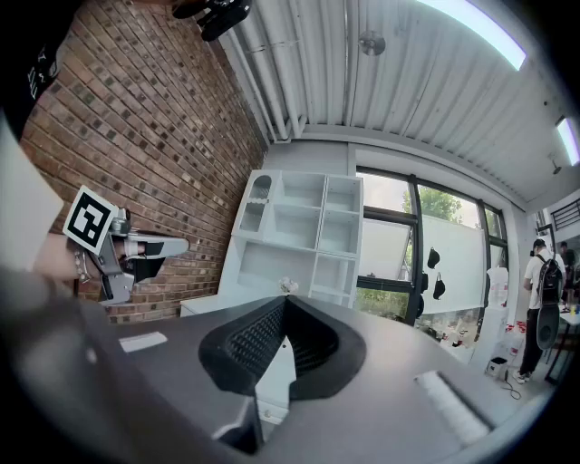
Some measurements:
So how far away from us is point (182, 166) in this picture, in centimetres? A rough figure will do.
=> approx. 67 centimetres
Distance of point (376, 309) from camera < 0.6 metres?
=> no
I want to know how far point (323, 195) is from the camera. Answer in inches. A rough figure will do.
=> approx. 40 inches
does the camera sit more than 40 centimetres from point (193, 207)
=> yes
